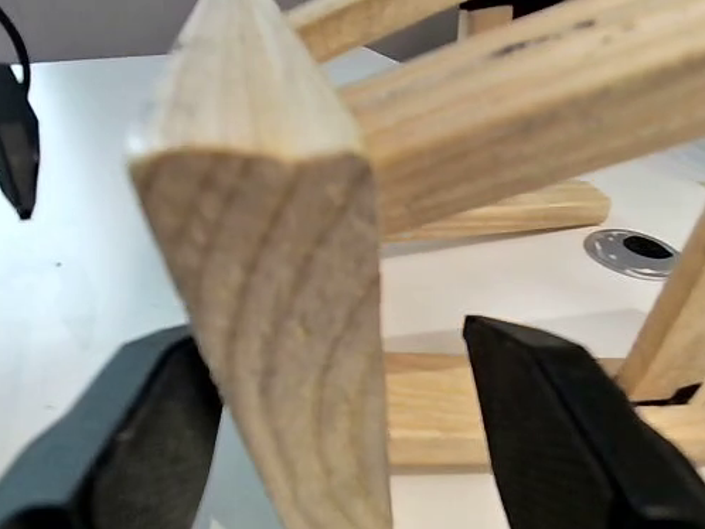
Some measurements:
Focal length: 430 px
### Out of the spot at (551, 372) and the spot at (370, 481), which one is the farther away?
The spot at (370, 481) is the farther one.

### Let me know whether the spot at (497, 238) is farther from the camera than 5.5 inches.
Yes

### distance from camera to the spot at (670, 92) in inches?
Looks like 3.2 inches.

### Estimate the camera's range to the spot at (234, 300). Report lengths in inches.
Its depth is about 2.3 inches.

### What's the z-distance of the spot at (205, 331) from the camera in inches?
The spot at (205, 331) sits about 2.3 inches away.

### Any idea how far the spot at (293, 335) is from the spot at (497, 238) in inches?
It's about 10.9 inches.

